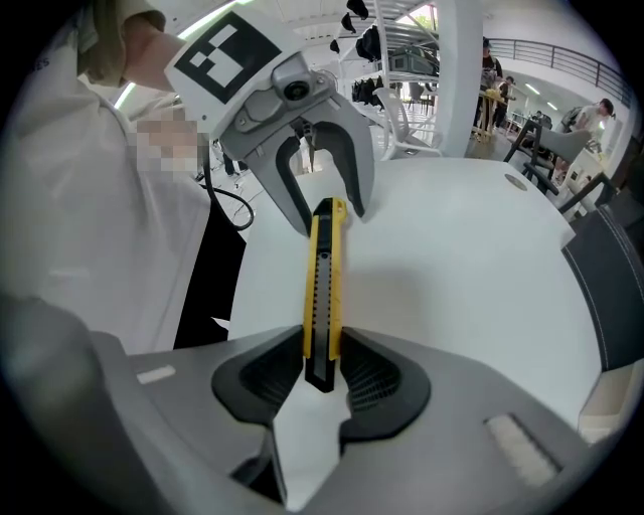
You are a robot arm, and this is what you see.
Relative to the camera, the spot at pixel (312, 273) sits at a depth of 11.9 centimeters.
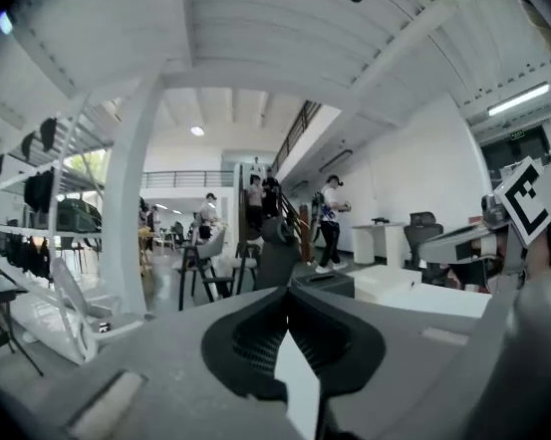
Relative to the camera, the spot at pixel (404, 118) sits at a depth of 175.4 centimeters.
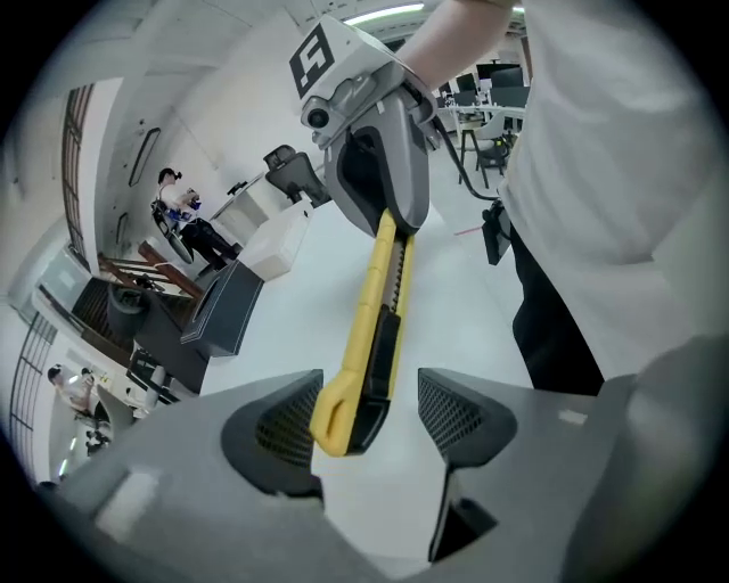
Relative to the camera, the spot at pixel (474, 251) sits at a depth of 111.7 centimeters.
